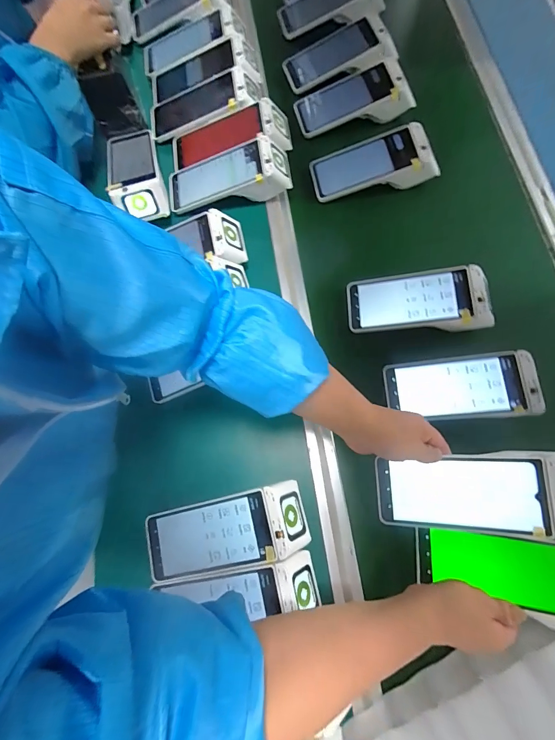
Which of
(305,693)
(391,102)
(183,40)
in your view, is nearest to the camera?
(305,693)

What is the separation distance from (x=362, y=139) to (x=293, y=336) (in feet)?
1.531

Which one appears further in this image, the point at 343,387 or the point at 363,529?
the point at 363,529

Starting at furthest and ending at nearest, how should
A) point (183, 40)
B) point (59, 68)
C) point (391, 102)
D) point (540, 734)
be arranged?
1. point (183, 40)
2. point (391, 102)
3. point (59, 68)
4. point (540, 734)

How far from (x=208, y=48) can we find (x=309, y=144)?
0.245 meters

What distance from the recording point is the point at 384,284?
51.3 centimetres

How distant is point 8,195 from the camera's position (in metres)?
0.171

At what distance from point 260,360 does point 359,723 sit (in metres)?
0.430

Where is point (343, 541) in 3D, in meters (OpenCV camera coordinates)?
(0.087, 0.226, 0.463)

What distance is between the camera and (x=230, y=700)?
9.11 inches

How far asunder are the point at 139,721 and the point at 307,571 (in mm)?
248

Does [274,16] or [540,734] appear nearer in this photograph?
[540,734]

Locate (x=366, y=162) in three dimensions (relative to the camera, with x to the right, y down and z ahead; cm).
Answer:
(14.6, -34.0, 55.9)

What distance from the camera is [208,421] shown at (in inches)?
19.94

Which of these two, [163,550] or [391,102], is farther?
[391,102]

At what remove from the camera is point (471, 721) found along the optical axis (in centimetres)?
36.8

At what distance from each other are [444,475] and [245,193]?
1.721 ft

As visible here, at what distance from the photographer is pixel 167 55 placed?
638 millimetres

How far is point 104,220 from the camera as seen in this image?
0.674ft

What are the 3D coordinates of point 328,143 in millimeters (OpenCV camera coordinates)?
(90, -403, 605)

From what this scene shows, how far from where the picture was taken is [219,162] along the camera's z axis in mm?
556

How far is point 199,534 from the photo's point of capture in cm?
43.4

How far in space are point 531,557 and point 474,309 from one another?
0.303m
